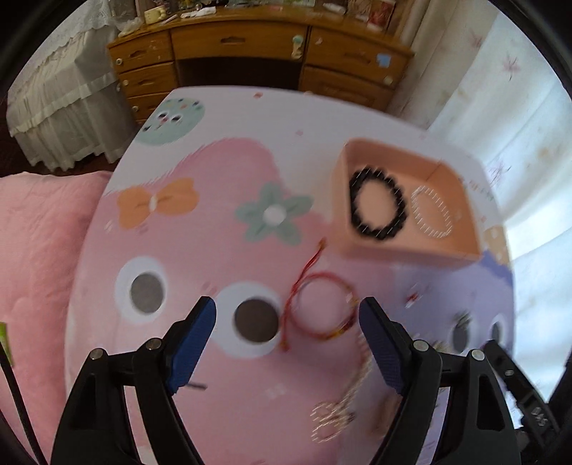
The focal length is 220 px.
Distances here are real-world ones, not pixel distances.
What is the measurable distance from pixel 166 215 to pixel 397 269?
0.25 m

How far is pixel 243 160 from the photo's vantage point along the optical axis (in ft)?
0.80

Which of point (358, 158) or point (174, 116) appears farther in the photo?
point (174, 116)

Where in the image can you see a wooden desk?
[250,47]

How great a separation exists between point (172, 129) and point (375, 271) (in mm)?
322

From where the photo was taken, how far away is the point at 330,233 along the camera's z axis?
0.22m

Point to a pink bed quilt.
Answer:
(39, 250)

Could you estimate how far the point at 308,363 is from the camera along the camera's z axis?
17.3cm

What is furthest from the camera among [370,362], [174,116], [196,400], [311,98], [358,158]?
[311,98]

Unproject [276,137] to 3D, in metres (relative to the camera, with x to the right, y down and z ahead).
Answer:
(-0.011, -0.135, 0.262)

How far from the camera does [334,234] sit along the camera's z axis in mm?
215

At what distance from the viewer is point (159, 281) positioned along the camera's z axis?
0.19 meters

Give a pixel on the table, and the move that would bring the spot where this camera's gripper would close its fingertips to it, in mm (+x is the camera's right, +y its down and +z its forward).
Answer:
(222, 250), offset (-59, -27, 73)

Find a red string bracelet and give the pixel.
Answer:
(324, 308)

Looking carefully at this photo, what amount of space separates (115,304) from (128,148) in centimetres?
21.9

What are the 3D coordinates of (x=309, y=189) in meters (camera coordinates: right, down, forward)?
(0.027, -0.058, 0.237)

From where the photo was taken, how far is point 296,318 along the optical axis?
0.614 ft

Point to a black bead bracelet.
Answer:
(378, 204)

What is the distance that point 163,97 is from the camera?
71.0 cm

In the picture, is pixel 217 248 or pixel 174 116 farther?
pixel 174 116

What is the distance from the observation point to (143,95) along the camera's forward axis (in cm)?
68.0

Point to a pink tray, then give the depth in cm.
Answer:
[361, 247], 17.5 cm
